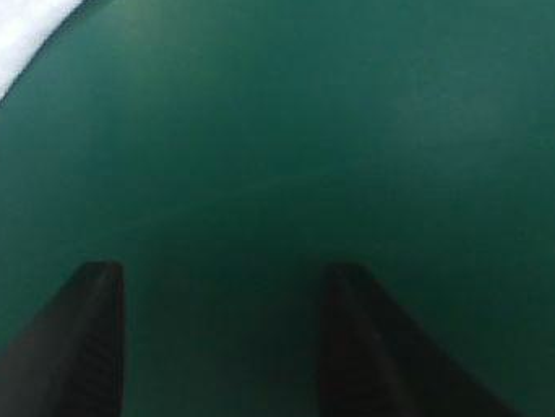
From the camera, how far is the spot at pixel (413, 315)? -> about 113 mm
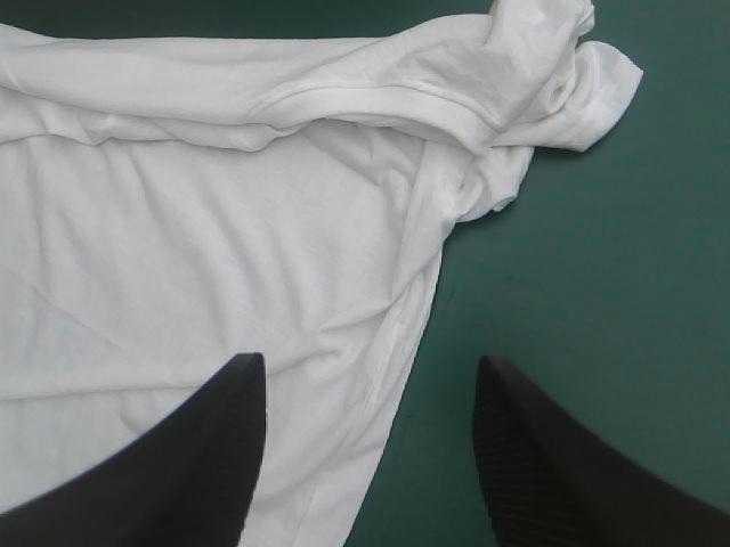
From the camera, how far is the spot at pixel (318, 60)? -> about 381 mm
